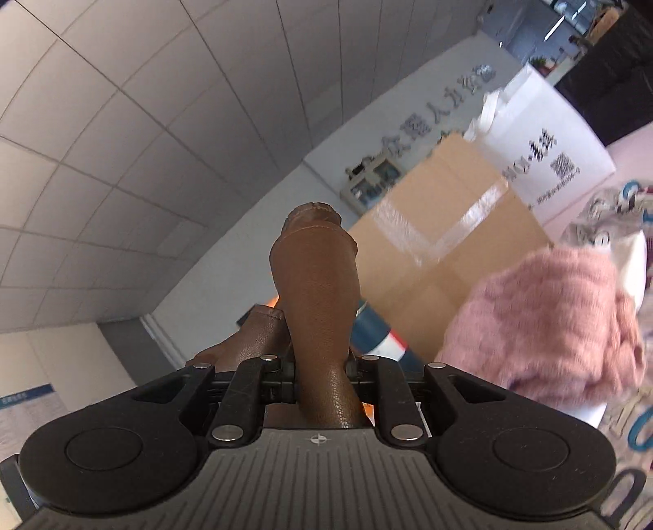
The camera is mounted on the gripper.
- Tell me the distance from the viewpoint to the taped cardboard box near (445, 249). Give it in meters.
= 0.47
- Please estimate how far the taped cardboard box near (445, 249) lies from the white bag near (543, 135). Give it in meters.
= 0.30
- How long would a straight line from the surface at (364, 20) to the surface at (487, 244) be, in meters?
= 2.80
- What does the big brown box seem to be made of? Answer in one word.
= Cardboard
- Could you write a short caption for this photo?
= A black gripper in front of a tall brown object, with a brown box, a white bag and a bunched pink cloth nearby.
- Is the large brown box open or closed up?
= It is closed, with clear tape across it.
